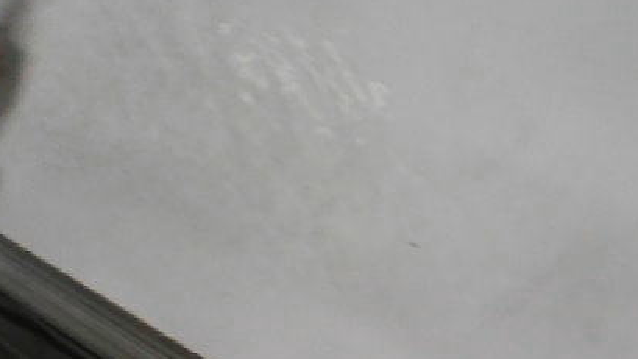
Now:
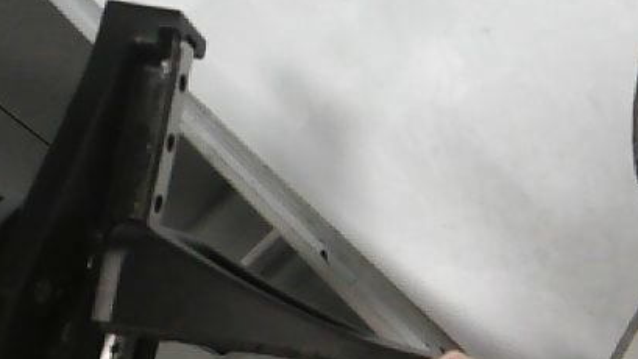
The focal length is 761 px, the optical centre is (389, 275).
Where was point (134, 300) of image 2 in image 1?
moved
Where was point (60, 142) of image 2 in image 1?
moved
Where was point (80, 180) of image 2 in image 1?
moved
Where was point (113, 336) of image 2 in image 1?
out of view
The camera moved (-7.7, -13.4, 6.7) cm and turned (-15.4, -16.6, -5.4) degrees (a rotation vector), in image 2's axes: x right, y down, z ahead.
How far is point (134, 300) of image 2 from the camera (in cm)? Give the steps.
Same point in image 1: it moved, so can't triangulate
Depth by eye ≈ 16.5 cm
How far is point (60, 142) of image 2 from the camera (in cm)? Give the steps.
Same point in image 1: it moved, so can't triangulate
Depth by eye ≈ 17.5 cm
